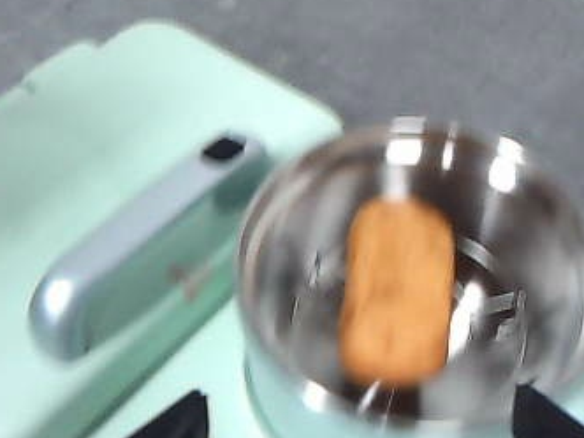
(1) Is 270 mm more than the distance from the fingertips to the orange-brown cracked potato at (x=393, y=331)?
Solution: yes
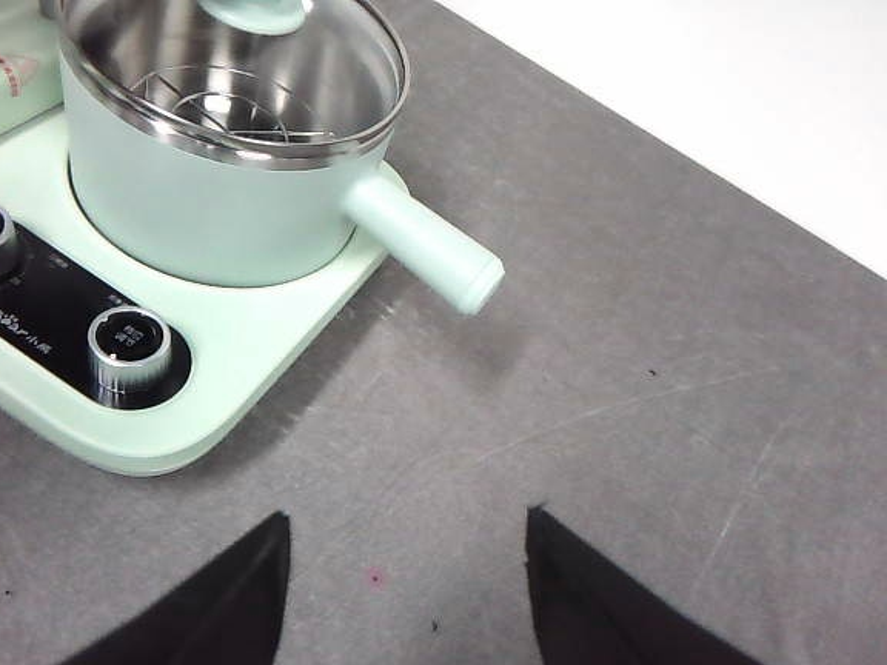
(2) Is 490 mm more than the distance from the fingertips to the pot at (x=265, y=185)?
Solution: yes
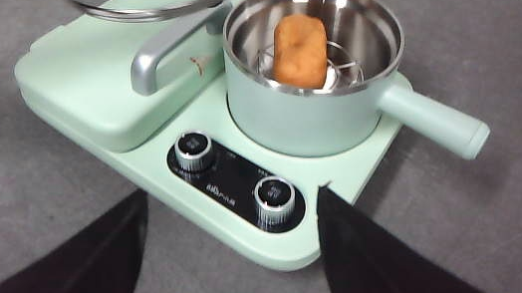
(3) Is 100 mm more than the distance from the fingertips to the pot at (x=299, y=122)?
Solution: no
